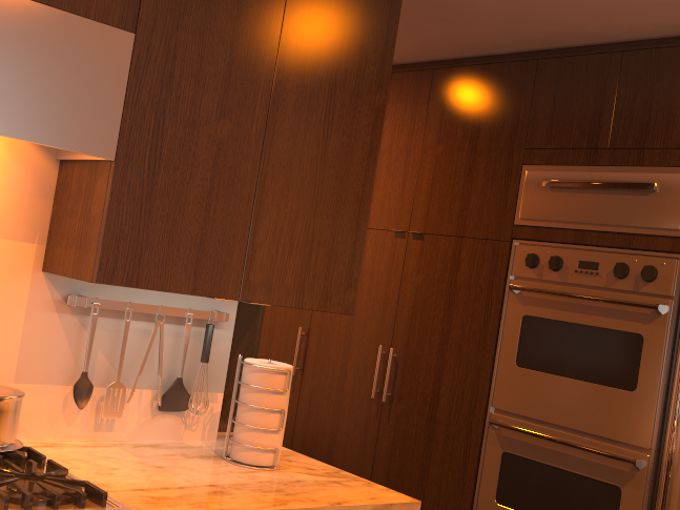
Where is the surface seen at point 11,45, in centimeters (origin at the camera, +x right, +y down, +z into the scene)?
(-74, -47, 205)

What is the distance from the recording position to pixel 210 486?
2.32 meters

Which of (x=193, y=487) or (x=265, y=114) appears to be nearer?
(x=193, y=487)

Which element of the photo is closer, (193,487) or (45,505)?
(45,505)

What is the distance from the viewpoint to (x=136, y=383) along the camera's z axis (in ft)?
8.68

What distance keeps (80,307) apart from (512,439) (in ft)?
6.70

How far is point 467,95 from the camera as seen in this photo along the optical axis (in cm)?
431

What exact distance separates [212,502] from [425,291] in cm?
231

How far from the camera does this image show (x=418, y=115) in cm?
452

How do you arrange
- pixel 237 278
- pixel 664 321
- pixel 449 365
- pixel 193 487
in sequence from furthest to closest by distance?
pixel 449 365 > pixel 664 321 > pixel 237 278 > pixel 193 487

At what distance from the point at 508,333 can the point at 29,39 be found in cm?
250

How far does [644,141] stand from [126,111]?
2.18 m

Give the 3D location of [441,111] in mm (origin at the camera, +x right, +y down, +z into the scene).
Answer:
(477, -673, 4416)

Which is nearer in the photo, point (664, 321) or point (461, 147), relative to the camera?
point (664, 321)

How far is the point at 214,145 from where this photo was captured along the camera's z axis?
2.45 meters

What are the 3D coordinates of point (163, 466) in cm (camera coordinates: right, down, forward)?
(-47, 56, 245)

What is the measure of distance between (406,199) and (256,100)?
206cm

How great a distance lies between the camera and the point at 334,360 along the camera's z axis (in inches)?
186

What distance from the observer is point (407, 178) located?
4520 millimetres

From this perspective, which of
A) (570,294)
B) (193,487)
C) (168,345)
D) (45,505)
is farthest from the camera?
(570,294)

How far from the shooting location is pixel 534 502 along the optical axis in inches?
149

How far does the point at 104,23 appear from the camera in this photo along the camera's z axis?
7.23 feet

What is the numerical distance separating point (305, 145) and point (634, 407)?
170cm
